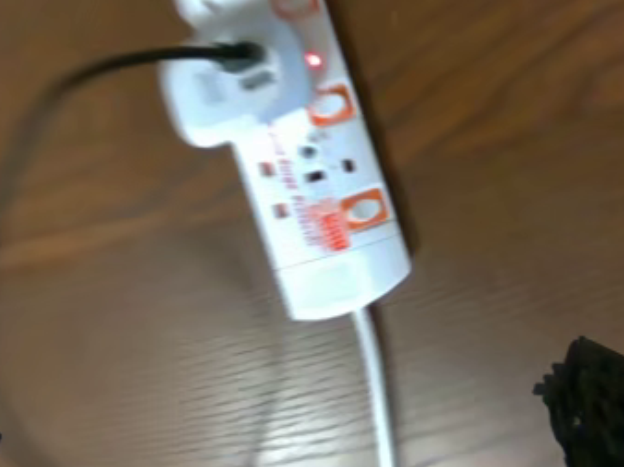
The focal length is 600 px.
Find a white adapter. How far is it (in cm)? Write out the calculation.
Pixel: (285, 113)
Opposite edges: (194, 144), (355, 90)
Size in the image = √((355 − 194)² + (144 − 90)²) = 170 px
Real size ≈ 8.4 cm
Distance = focal length × real size / size in the image = 600 × 8.4 / 170 = 29.6 cm
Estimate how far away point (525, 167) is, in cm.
29.6
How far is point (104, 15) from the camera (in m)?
0.35
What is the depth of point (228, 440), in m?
0.36
